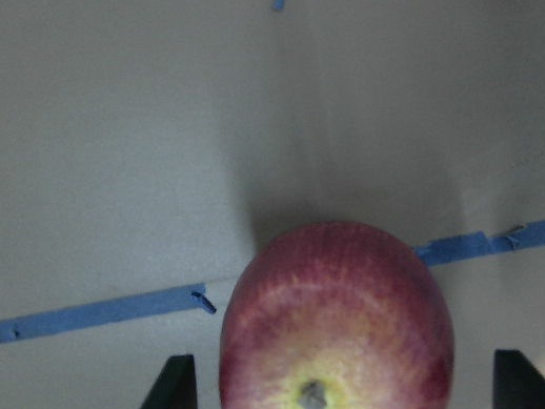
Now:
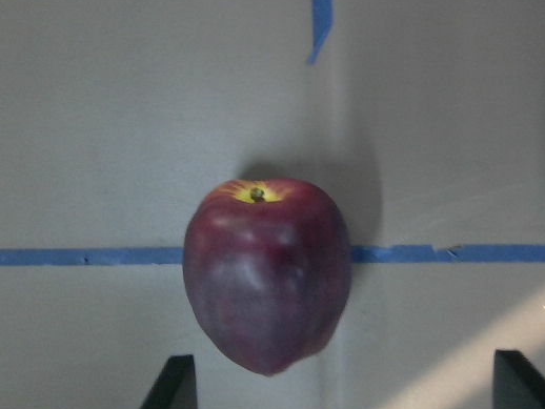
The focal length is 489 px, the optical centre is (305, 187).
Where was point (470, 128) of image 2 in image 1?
[510, 63]
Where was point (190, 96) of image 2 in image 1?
[120, 82]
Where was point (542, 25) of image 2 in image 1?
out of view
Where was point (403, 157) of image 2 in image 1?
[426, 117]
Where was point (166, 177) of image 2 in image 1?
[106, 200]
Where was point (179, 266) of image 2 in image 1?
[145, 321]
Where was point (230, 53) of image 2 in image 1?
[165, 13]
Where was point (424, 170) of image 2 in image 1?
[457, 131]
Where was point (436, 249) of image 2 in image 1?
[490, 236]
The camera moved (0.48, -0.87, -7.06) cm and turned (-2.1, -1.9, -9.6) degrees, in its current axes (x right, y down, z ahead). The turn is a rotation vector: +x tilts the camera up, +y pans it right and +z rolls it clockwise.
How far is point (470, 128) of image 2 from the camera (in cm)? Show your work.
Same point in image 1: (510, 63)
Lens distortion: small
Without the rotation = (510, 63) rotated by (2.1, 1.9, 9.6) degrees = (551, 80)
Parallax in x = 551 - 470 = 81 px
Pixels from centre = 551 - 305 = 246 px
Depth = (focal length · move right - pixels from centre · move ahead) / parallax = (489 · 0.48 - 246 · (-7.06)) / 81 = (234.72 - (-1736.76)) / 81 = 1971.48 / 81 = 24.3 cm
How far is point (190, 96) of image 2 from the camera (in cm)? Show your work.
Same point in image 1: (120, 82)
Lens distortion: small
Without the rotation = (120, 82) rotated by (2.1, 1.9, 9.6) degrees = (158, 36)
Parallax in y = 36 - 96 = -60 px
Pixels from centre = 36 - 187 = -151 px
Depth = (focal length · move down - pixels from centre · move ahead) / parallax = (489 · (-0.87) - (-151) · (-7.06)) / (-60) = (-425.43 - 1066.06) / (-60) = -1491.49 / (-60) = 24.9 cm
